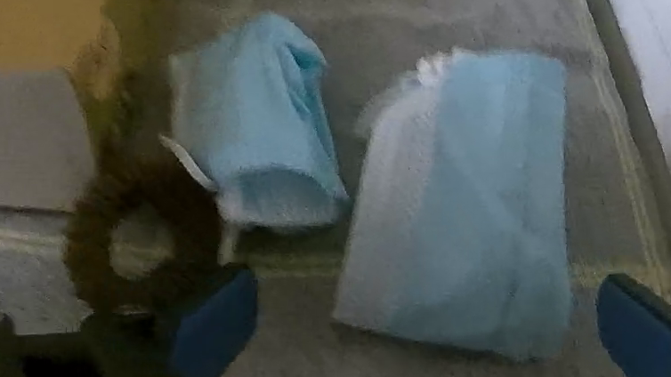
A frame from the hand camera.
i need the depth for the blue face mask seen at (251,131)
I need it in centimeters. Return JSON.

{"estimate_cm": 16.4}

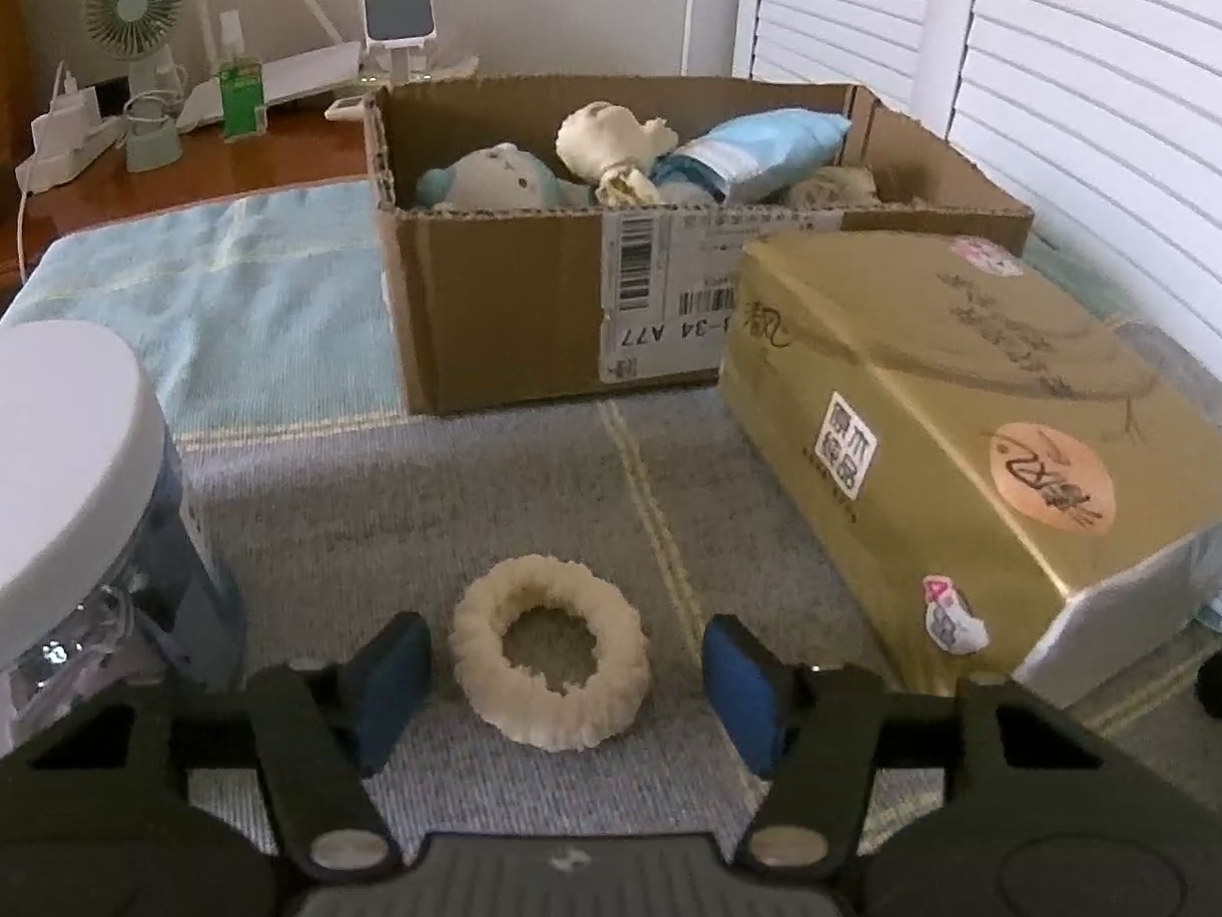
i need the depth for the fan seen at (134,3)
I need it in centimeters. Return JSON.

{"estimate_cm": 50.5}

